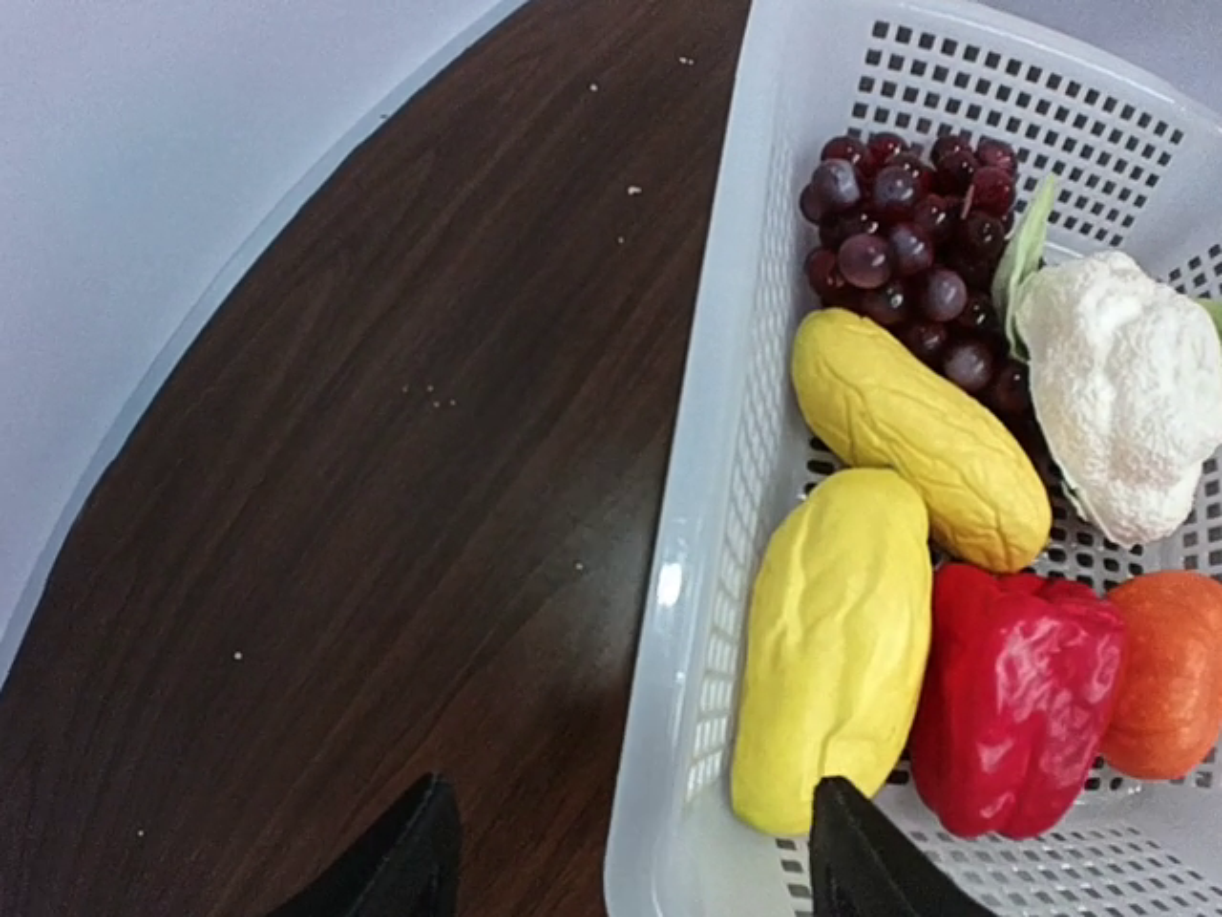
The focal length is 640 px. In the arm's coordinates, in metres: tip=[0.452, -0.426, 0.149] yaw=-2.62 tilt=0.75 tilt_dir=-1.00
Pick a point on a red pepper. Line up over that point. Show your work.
Red pepper: pixel (1028, 648)
Spot straight below the gripper: (641, 779)
Offset right in the picture ≈ 0.113 m
Offset up in the picture ≈ 0.026 m
Picture right, in the arm's axes = (cos(yaw), sin(yaw)) = (cos(-2.62), sin(-2.62)) = (-0.867, -0.498)
Picture up, in the arm's axes = (-sin(yaw), cos(yaw)) = (0.498, -0.867)
Move = offset right * picture right + offset up * picture up = 0.113 * (-0.867, -0.498) + 0.026 * (0.498, -0.867) = (-0.085, -0.079) m
New position = tip + move = (0.452, -0.426) + (-0.085, -0.079) = (0.367, -0.505) m
Distance to move = sqrt((-0.085)^2 + (-0.079)^2) = 0.116 m
Already lined up (within 0.02 m)? 0.116 >= 0.02, so no
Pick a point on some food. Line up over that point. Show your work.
Food: pixel (837, 625)
Spot straight below the gripper: (641, 779)
Offset right in the picture ≈ 0.054 m
Offset up in the picture ≈ 0.037 m
Picture right, in the arm's axes = (cos(yaw), sin(yaw)) = (cos(-2.62), sin(-2.62)) = (-0.867, -0.498)
Picture up, in the arm's axes = (-sin(yaw), cos(yaw)) = (0.498, -0.867)
Move = offset right * picture right + offset up * picture up = 0.054 * (-0.867, -0.498) + 0.037 * (0.498, -0.867) = (-0.028, -0.059) m
New position = tip + move = (0.452, -0.426) + (-0.028, -0.059) = (0.424, -0.485) m
Distance to move = sqrt((-0.028)^2 + (-0.059)^2) = 0.065 m
Already lined up (within 0.02 m)? 0.065 >= 0.02, so no
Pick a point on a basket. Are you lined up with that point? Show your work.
Basket: pixel (923, 67)
Spot straight below the gripper: (641, 779)
Offset right in the picture ≈ 0.119 m
Offset up in the picture ≈ 0.255 m
Picture right, in the arm's axes = (cos(yaw), sin(yaw)) = (cos(-2.62), sin(-2.62)) = (-0.867, -0.498)
Picture up, in the arm's axes = (-sin(yaw), cos(yaw)) = (0.498, -0.867)
Move = offset right * picture right + offset up * picture up = 0.119 * (-0.867, -0.498) + 0.255 * (0.498, -0.867) = (0.024, -0.280) m
New position = tip + move = (0.452, -0.426) + (0.024, -0.280) = (0.476, -0.706) m
Distance to move = sqrt(0.024^2 + (-0.280)^2) = 0.281 m
Lined up (within 0.02 m)? 0.281 >= 0.02, so no
